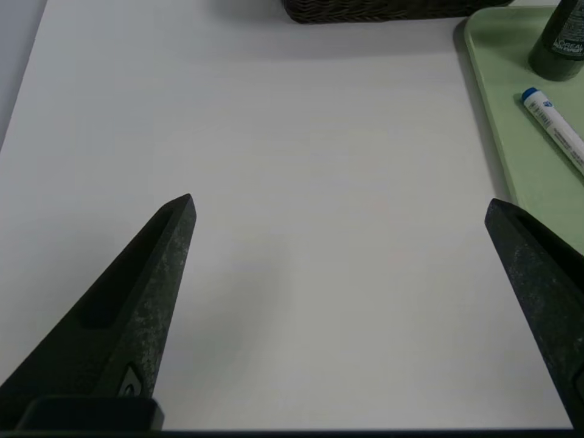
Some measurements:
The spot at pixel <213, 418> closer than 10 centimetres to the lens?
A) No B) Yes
A)

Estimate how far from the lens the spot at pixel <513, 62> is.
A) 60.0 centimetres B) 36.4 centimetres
B)

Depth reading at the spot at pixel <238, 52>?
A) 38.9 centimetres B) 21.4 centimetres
A)

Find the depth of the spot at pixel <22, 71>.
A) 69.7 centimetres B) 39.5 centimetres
B)

